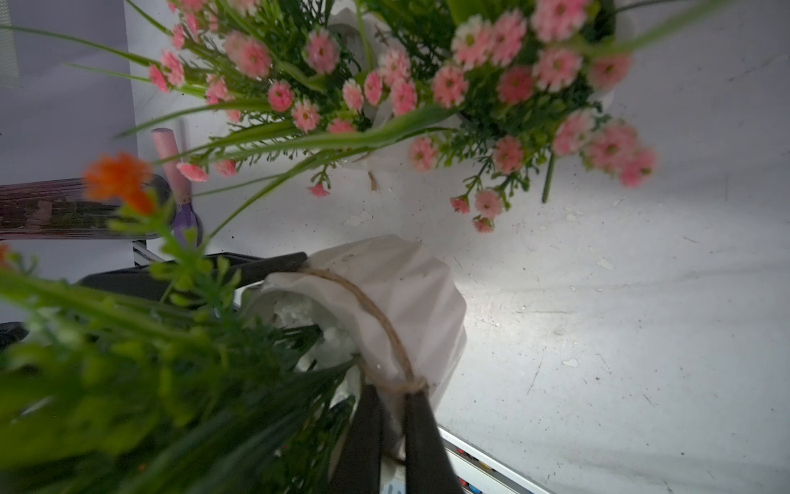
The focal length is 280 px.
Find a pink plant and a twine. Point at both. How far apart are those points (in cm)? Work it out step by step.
Pink plant: at (555, 71), depth ≈ 7.0 cm
Twine: at (415, 385), depth ≈ 8.8 cm
Offset in the image plane ≈ 8.9 cm
Depth offset = 8.8 - 7.0 = 1.8 cm
Total distance = sqrt(offset in the image plane^2 + depth offset^2) = sqrt(8.9^2 + 1.8^2) = 9.1 cm
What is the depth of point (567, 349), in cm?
20.8
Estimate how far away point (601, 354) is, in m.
0.197
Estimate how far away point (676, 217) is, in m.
0.167
